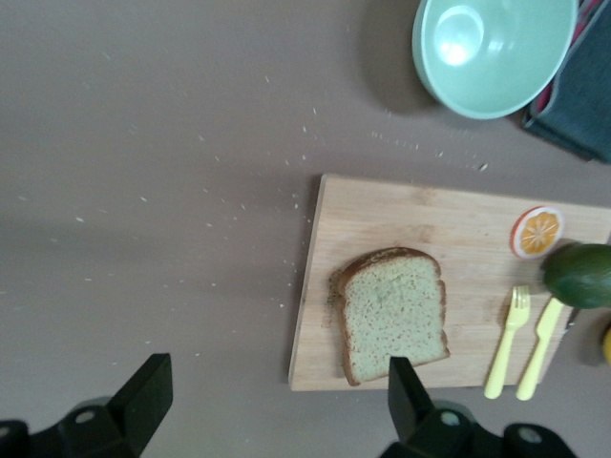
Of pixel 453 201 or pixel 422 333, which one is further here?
pixel 422 333

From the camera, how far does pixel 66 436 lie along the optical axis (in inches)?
3.85

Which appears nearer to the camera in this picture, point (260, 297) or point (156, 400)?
point (156, 400)

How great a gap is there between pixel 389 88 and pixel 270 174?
12.5 centimetres

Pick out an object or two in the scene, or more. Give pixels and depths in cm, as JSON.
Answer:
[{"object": "wooden cutting board", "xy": [450, 219], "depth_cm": 35.6}]

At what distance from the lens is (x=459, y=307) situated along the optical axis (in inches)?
15.68

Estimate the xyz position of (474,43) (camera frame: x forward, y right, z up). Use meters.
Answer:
(0.301, 0.137, 0.154)

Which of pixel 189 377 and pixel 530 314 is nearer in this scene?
pixel 189 377

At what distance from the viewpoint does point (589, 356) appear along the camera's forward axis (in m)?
0.485

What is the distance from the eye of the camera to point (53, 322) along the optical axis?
33.5cm

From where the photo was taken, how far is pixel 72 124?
280 mm

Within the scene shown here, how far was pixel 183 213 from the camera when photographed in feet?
1.051

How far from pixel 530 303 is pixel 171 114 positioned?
41.7 cm

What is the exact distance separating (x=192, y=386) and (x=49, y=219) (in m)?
0.215

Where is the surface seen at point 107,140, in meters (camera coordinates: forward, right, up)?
(0.289, -0.158, 0.071)

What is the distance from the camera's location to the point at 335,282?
358 mm

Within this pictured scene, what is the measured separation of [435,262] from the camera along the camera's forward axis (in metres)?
0.351

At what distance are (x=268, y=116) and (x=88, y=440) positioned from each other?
25.8cm
